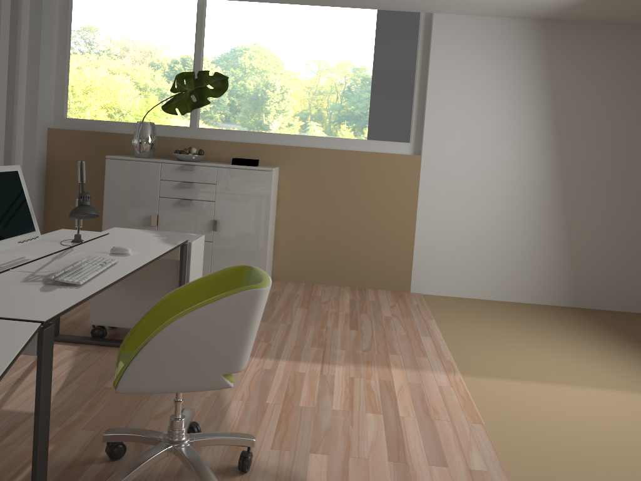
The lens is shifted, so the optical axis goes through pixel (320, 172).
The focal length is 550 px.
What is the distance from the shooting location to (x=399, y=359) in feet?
11.6

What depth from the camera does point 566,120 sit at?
16.7 ft

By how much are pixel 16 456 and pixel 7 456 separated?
4 cm

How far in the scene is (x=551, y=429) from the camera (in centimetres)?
276

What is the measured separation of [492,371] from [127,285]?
92.8 inches

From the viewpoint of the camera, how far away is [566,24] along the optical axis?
5.04 m

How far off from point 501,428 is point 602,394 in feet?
3.01

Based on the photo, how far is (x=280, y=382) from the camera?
3067 millimetres

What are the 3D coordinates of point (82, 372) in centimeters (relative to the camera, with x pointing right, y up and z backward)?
(-130, -109, -302)

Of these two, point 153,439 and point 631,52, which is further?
point 631,52

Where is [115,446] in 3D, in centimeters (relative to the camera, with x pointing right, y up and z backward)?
(-83, -111, -223)

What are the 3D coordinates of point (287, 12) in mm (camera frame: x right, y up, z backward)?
(-321, 1529, -5286)

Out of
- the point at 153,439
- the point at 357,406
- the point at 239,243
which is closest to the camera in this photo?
the point at 153,439

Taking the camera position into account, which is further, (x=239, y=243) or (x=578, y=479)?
(x=239, y=243)

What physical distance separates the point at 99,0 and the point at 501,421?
4977 mm

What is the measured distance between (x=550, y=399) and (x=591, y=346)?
47.6 inches

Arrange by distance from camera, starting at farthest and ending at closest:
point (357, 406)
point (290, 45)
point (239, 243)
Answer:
point (290, 45)
point (239, 243)
point (357, 406)

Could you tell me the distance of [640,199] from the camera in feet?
16.7

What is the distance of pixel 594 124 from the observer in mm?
5068

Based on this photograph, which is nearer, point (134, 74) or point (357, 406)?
point (357, 406)

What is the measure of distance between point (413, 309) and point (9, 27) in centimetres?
424

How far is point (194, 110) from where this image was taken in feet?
17.6

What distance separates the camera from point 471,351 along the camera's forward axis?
3.79 m
